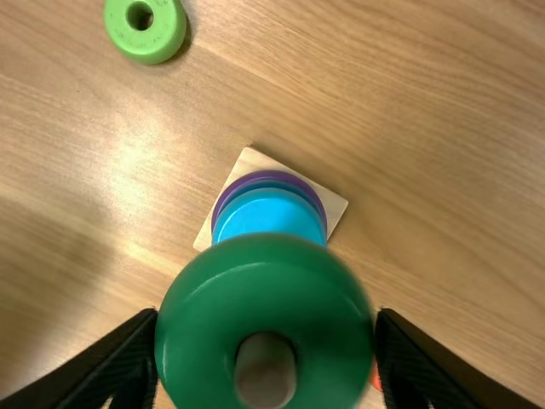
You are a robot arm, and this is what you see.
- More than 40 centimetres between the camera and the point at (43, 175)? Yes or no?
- no
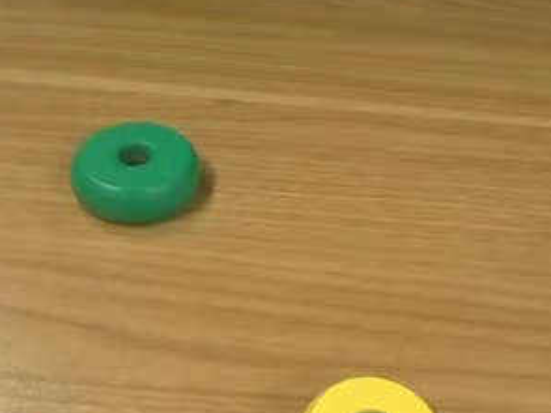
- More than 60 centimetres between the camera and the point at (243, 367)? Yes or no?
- no
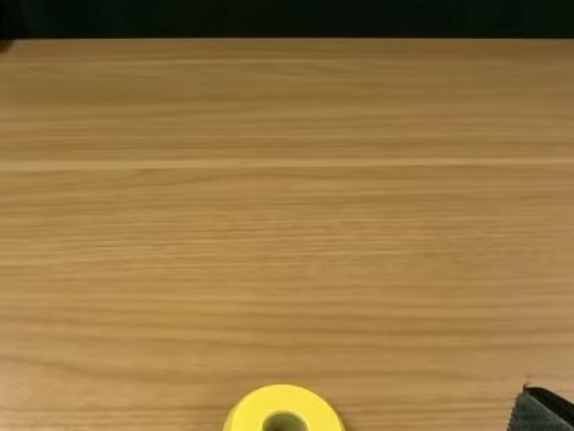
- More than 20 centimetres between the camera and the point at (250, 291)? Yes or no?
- yes
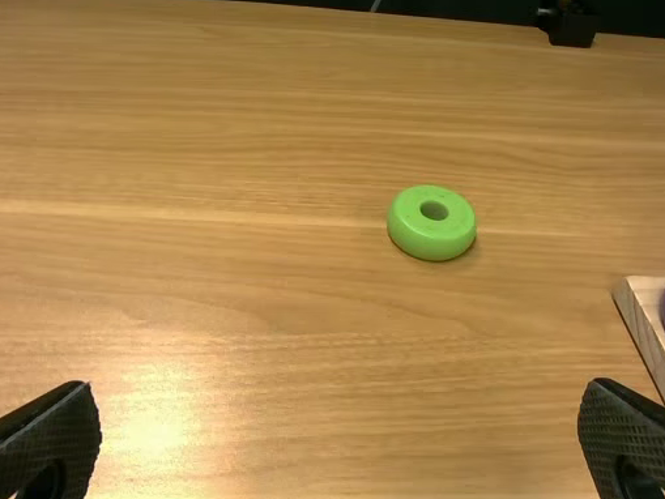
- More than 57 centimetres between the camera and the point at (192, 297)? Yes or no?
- no
